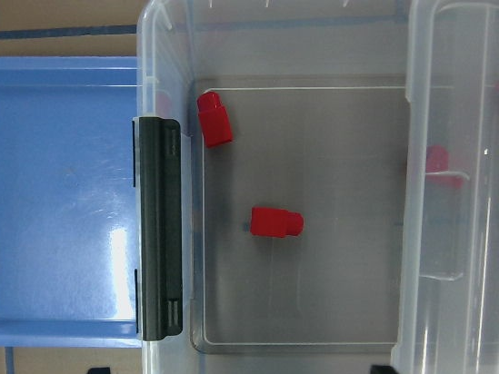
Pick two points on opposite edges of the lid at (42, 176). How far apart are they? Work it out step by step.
Actual size ≈ 33.5 cm
Edge pixels: (41, 58), (45, 345)
Apparent size = √((45 - 41)² + (345 - 58)²) = 287 px
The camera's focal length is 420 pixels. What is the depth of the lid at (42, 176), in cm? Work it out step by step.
Depth = focal length × actual size / apparent size = 420 × 33.5 / 287 = 49.0 cm
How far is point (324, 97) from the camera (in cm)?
48.9
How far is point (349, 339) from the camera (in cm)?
50.7
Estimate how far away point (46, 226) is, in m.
0.512
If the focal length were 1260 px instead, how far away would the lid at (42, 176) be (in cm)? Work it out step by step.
Depth = focal length × actual size / apparent size = 1260 × 33.5 / 287 = 147.1 cm
